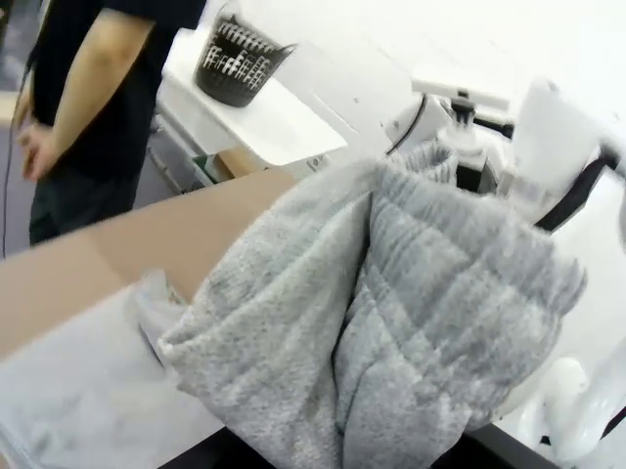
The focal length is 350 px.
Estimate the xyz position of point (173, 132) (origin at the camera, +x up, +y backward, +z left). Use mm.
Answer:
(661, -2009, 852)

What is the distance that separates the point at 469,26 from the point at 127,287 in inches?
65.83

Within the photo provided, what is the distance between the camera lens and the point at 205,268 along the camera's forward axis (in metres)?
0.491

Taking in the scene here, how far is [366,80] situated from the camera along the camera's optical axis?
1.560 metres

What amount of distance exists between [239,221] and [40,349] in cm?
39.2

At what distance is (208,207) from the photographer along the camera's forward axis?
0.578m

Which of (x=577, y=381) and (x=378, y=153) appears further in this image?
(x=378, y=153)

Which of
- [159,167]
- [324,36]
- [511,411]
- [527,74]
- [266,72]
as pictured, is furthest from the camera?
[159,167]

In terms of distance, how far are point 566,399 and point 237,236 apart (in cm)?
70.6

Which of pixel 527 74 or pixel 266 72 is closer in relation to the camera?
pixel 266 72

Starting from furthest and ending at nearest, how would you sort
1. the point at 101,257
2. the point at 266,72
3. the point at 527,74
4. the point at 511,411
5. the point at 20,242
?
the point at 527,74 → the point at 20,242 → the point at 266,72 → the point at 511,411 → the point at 101,257

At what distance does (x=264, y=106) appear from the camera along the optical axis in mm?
1034

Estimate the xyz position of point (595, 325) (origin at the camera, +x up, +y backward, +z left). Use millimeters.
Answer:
(-468, -1429, -1530)

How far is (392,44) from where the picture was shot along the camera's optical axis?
1.456 meters

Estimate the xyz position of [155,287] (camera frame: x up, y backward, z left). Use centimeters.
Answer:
(-6.2, -41.8, 19.9)

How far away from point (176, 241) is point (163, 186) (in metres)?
1.431

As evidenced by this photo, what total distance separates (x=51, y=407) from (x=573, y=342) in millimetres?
2156

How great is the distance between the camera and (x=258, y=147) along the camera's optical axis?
2.752 ft

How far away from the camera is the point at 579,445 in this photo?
0.456 metres

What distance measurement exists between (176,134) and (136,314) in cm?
189.5

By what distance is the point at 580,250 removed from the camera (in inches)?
54.19

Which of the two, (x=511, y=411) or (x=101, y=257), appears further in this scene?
(x=511, y=411)

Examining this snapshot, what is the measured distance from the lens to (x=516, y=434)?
0.579 metres
